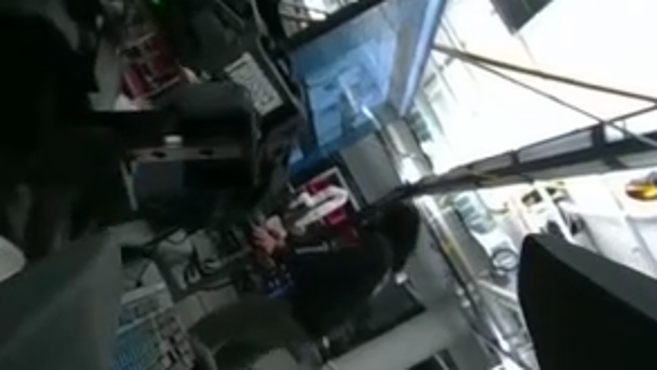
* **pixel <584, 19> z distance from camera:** 3.47 meters
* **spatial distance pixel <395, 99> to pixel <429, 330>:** 3.66 meters
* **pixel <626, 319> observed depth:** 0.08 meters
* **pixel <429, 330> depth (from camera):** 4.71 meters
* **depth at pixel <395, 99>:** 1.25 meters
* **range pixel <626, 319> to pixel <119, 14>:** 0.27 meters
